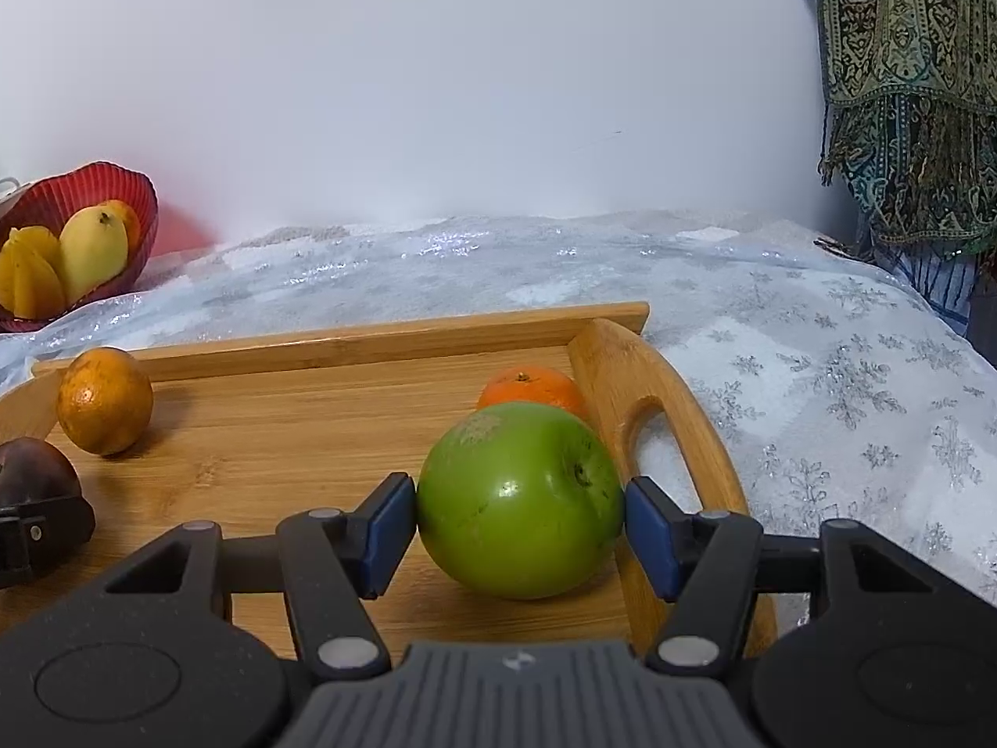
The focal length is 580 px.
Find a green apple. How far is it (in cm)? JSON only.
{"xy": [521, 497], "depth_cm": 12.0}
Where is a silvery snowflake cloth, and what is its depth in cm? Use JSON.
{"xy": [847, 401], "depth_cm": 26.4}
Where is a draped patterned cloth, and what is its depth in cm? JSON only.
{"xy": [964, 151], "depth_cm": 43.7}
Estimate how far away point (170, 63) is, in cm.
50.1
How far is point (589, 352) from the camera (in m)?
0.278
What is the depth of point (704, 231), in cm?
50.7
